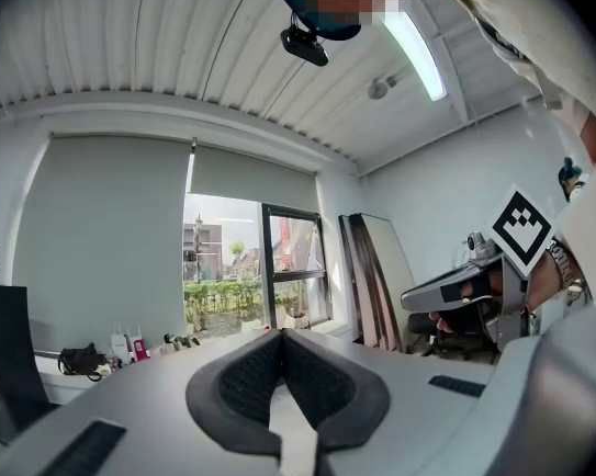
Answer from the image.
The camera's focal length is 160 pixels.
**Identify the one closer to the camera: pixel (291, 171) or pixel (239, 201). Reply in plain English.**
Pixel (239, 201) is the nearer one.

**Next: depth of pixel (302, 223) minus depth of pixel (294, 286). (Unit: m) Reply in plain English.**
I'd say 0.36 m.

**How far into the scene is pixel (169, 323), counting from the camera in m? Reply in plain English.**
About 1.08 m from the camera.

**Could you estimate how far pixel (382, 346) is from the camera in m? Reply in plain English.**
It's about 1.72 m away.

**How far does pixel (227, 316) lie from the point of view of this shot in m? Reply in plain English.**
Estimated at 1.48 m.

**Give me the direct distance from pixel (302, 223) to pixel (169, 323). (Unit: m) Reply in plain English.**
Approximately 1.99 m.

